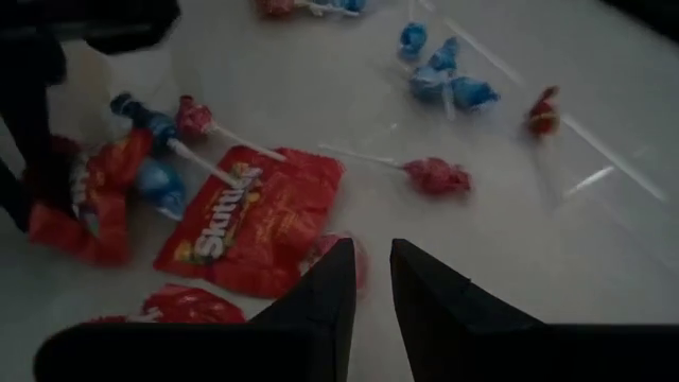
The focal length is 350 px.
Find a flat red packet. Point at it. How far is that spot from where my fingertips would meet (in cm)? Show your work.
Where the fingertips would meet: at (375, 251), depth ≈ 10.9 cm
Flat red packet: at (254, 219), depth ≈ 16.7 cm
Forward = object depth - fingertip depth = 16.7 - 10.9 = 5.8 cm
Right of the fingertips ≈ -5.3 cm
Down from the fingertips ≈ -0.6 cm
Straight-line distance = sqrt(forward^2 + right^2 + down^2) = sqrt(5.8^2 + (-5.3)^2 + (-0.6)^2) = 7.9 cm
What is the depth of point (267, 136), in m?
0.217
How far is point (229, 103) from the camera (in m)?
0.231
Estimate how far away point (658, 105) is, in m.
0.265
